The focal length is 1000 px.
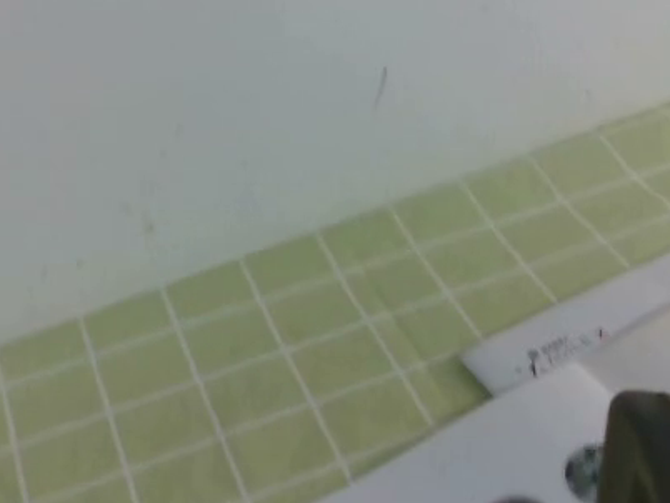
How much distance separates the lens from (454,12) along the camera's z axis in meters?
0.555

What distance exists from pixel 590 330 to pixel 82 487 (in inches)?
10.74

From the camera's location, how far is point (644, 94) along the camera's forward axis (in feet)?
2.189

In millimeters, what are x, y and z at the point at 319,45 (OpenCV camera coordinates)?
(-8, -110, 532)

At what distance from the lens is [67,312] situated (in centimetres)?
57.7

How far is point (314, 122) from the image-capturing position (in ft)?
1.852

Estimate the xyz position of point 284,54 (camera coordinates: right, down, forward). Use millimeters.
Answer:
(-27, -104, 526)

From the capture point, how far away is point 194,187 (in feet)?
1.832

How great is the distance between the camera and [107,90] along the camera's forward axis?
0.495 m

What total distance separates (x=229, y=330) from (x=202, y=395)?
0.047 meters

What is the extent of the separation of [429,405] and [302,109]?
0.175 m

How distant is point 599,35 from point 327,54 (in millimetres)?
182

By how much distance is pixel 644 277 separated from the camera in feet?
1.873

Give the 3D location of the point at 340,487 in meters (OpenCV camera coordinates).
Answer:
(0.003, 0.112, 0.483)

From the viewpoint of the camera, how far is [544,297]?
566 millimetres

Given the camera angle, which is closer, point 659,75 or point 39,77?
point 39,77

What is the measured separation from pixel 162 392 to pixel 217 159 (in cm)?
13.0

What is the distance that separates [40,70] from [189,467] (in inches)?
8.11

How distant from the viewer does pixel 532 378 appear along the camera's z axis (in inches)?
20.46
